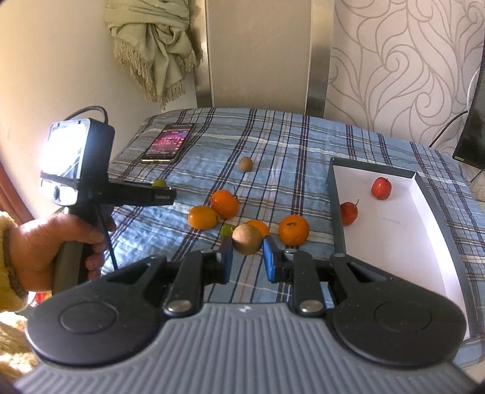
range to the oranges (centimetres)	29
one of the oranges measured width (centimetres)	4
the open box vs the brown fruit nearer	brown fruit
